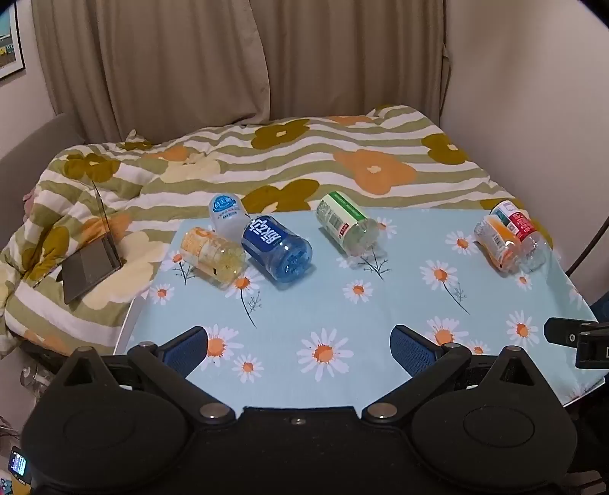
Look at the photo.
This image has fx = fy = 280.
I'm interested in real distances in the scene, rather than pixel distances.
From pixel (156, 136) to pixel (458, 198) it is 157.6 centimeters.
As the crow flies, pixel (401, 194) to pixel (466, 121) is 72.6 centimeters.
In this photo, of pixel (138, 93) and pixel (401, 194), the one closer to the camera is pixel (401, 194).
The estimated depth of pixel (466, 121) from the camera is 107.1 centimeters.
